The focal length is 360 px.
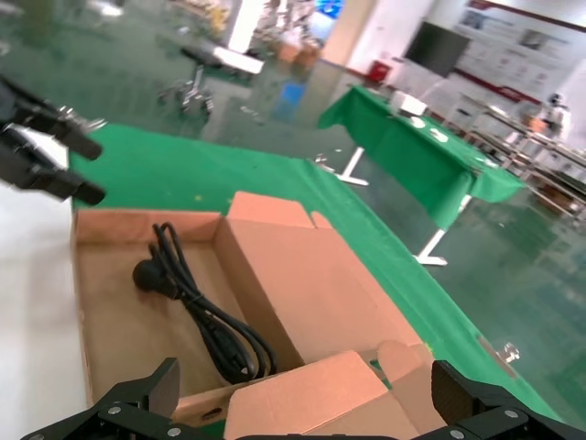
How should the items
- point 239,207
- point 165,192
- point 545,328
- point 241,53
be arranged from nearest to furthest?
1. point 239,207
2. point 165,192
3. point 545,328
4. point 241,53

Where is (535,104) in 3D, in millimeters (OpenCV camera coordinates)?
(3363, -1652, 4964)

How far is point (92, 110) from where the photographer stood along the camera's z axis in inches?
96.21

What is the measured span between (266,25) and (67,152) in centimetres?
557.8

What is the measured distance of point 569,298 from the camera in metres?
2.766

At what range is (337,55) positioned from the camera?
605.8cm

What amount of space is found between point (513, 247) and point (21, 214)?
354.0 cm

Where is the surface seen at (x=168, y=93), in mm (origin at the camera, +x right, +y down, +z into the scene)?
(-1109, -1127, 3142)

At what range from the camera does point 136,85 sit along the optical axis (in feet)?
10.053

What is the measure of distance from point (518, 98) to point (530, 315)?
4.127m

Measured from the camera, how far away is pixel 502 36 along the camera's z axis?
17.755 feet

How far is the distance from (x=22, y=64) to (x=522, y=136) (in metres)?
5.657

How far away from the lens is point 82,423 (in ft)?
0.306

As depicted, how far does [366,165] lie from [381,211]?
91.2 centimetres

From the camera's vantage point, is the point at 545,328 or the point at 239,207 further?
the point at 545,328

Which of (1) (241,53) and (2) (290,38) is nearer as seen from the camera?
(1) (241,53)

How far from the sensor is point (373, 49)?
617.0cm

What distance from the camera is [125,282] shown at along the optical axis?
410 mm

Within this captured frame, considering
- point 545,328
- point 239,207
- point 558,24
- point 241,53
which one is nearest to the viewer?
point 239,207

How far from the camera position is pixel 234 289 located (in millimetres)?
465

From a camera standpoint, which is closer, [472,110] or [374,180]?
[374,180]

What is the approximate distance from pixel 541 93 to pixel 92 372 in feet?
20.100

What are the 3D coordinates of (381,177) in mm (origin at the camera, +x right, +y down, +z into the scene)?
(863, -447, 3586)
